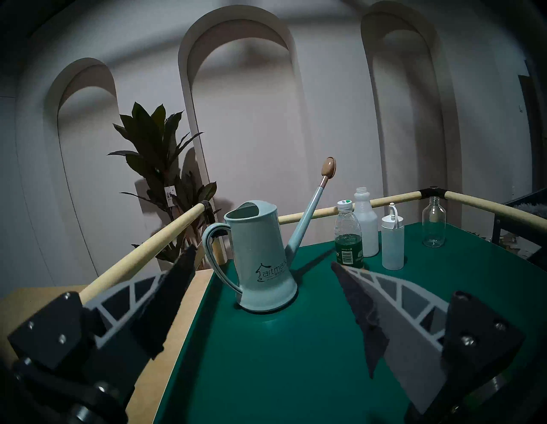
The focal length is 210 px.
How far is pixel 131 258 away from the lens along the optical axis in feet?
0.821

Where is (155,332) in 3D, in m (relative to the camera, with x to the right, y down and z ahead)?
(-0.043, 0.047, 0.072)

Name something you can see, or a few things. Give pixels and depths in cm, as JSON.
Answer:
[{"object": "pale blue watering can", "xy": [260, 263], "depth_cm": 40.6}]

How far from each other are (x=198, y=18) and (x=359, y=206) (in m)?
1.643

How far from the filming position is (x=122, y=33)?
3.855 feet

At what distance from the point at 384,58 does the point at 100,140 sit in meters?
2.451

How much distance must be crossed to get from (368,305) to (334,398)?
25.6 cm

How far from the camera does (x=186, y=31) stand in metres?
1.212

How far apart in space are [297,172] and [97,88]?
180.2 cm

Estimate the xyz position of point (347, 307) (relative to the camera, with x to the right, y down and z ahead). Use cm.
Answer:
(15.3, 19.1, 39.2)

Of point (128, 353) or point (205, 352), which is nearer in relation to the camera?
point (128, 353)

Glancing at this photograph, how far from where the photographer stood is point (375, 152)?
4.786 ft

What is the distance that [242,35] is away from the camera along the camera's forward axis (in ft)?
4.655

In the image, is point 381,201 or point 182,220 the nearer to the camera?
point 182,220

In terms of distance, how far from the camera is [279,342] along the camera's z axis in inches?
13.49

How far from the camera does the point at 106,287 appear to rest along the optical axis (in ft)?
0.625

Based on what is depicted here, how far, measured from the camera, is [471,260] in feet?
1.371

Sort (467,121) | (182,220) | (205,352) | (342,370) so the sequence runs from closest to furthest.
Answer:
(342,370) < (205,352) < (182,220) < (467,121)
